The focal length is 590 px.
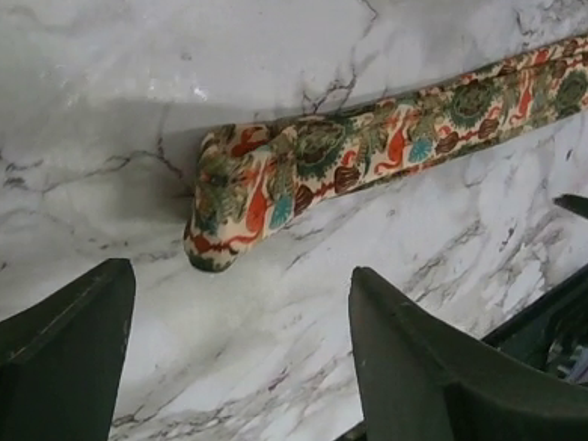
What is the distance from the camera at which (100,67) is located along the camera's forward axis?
0.168m

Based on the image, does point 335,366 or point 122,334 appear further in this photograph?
point 335,366

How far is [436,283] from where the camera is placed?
0.378 m

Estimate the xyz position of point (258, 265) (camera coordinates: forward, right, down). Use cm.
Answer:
(25.3, -1.5, 1.9)

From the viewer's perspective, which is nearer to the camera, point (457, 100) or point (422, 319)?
point (422, 319)

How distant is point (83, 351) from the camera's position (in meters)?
0.108

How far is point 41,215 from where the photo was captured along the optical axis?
174 mm

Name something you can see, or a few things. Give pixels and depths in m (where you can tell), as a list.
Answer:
- marble table [0,33]: 0.146 m
- patterned tie [376,138]

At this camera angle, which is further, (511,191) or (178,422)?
(511,191)

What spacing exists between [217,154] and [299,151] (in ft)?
0.185

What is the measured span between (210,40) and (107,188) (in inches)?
2.31

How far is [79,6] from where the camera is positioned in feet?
0.516

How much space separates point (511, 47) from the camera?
0.330 m

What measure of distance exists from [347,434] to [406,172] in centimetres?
18.0

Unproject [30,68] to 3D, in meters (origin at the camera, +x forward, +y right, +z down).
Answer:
(0.155, -0.071, -0.041)

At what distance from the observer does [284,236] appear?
10.09 inches

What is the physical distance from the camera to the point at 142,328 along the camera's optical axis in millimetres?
220
